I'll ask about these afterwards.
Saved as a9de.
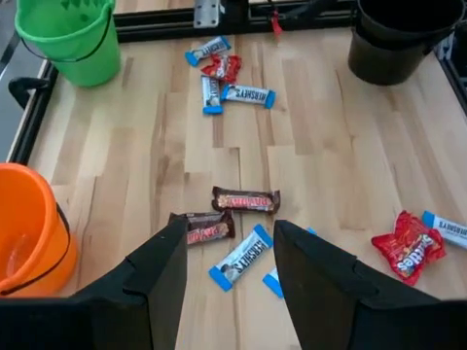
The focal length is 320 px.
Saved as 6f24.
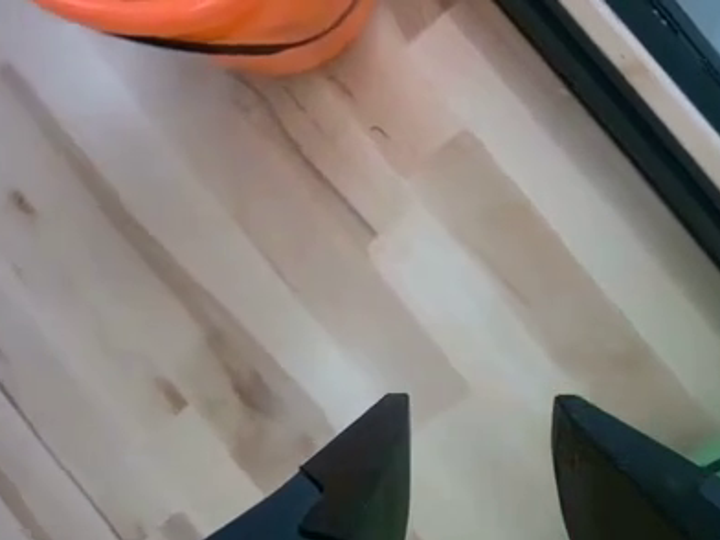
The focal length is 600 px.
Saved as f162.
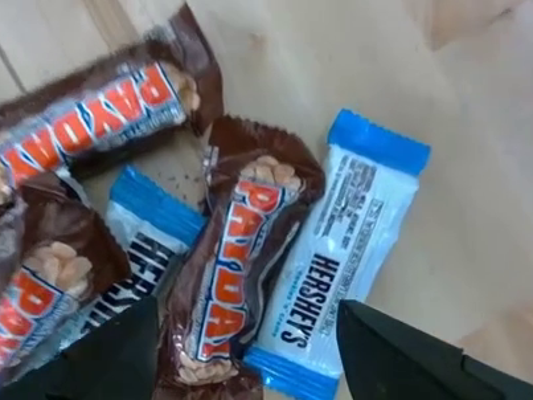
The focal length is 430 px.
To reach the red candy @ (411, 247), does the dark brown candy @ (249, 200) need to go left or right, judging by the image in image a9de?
Right.
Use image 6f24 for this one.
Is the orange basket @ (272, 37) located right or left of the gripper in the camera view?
Left.
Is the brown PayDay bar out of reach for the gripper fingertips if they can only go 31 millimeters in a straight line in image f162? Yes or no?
Yes.
